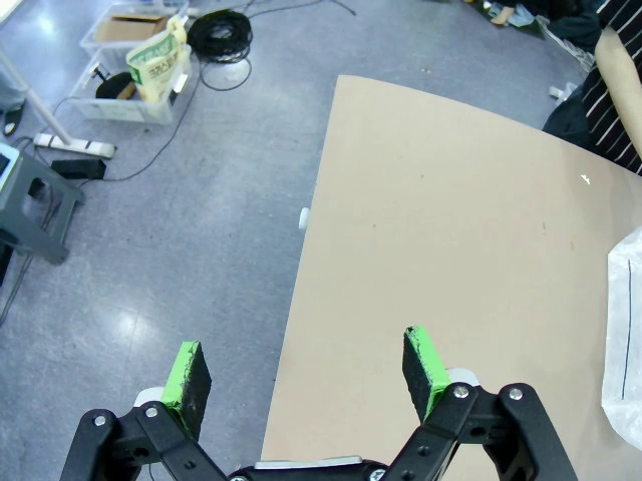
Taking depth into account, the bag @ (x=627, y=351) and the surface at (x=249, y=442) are 113cm apart.
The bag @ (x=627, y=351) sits 39cm from the camera.
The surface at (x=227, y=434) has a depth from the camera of 111cm.
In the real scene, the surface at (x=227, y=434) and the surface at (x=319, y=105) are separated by 138cm, point to point.
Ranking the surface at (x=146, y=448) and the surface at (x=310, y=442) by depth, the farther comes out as the surface at (x=310, y=442).
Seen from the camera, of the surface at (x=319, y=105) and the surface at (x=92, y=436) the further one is the surface at (x=319, y=105).
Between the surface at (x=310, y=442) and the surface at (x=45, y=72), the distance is 241cm.
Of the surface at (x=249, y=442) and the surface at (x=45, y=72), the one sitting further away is the surface at (x=45, y=72).
